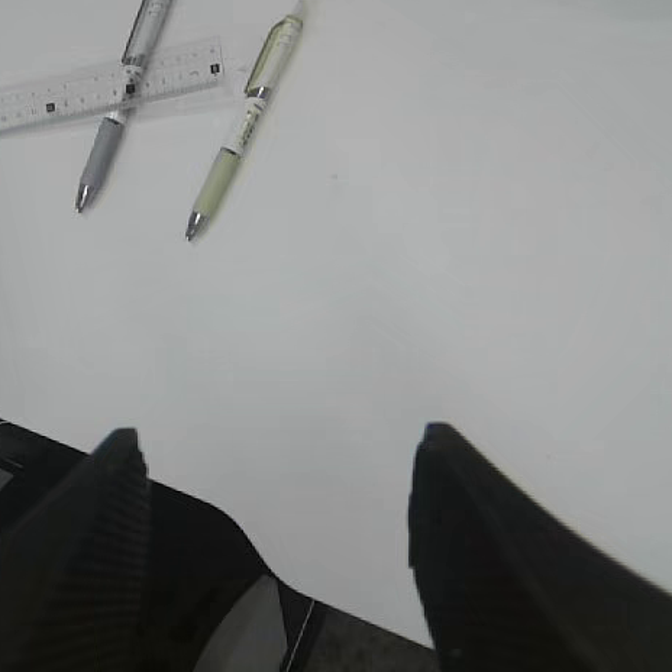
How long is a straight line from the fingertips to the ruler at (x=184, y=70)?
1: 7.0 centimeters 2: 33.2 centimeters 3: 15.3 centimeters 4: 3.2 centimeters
2
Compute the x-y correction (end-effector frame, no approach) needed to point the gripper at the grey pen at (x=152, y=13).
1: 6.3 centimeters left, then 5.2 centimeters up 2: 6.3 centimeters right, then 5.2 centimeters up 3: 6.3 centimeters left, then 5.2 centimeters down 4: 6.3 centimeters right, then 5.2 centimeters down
1
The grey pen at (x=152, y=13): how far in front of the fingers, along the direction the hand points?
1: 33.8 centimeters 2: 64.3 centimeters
1
